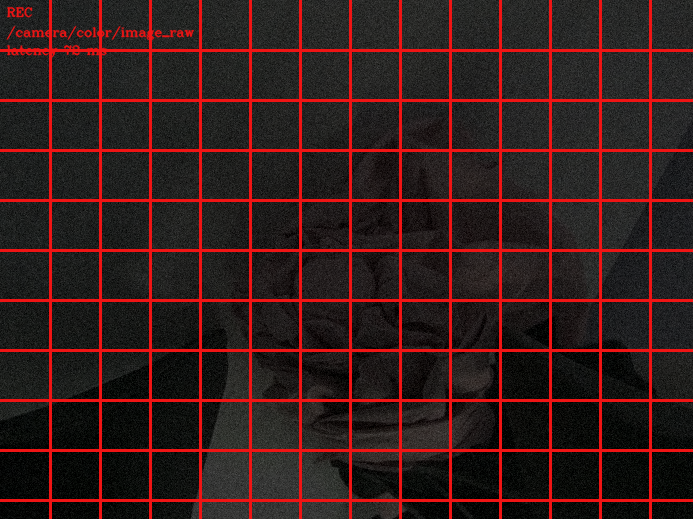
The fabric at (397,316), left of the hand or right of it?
Right.
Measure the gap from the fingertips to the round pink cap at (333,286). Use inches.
Approx. 0.8 inches.
